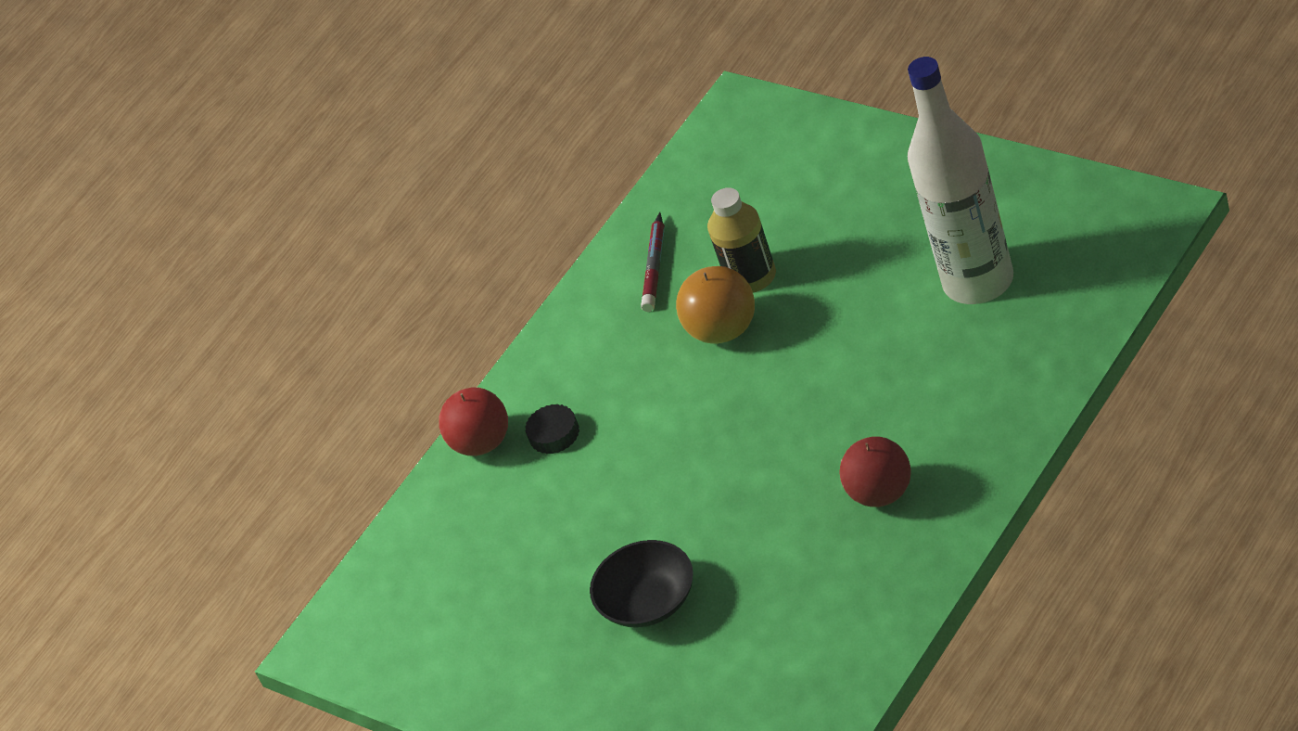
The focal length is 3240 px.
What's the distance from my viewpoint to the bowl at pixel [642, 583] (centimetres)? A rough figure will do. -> 321
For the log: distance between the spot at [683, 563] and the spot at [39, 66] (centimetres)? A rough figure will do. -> 254
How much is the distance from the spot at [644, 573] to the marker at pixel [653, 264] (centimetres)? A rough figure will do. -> 43
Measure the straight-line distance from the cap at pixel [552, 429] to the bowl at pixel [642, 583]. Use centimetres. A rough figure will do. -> 24
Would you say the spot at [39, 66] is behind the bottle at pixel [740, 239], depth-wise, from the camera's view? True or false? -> True.
